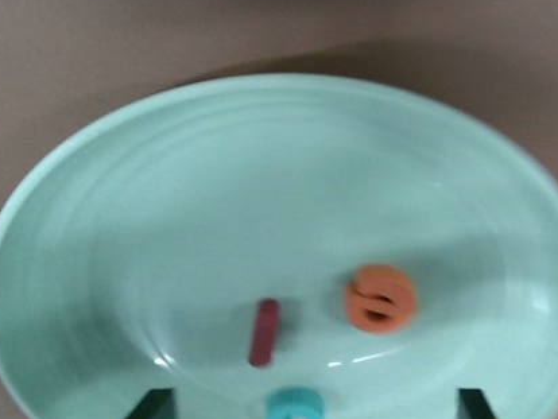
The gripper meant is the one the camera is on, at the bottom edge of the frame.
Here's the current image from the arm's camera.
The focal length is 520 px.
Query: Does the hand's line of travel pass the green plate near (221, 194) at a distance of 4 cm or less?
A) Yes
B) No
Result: B) No
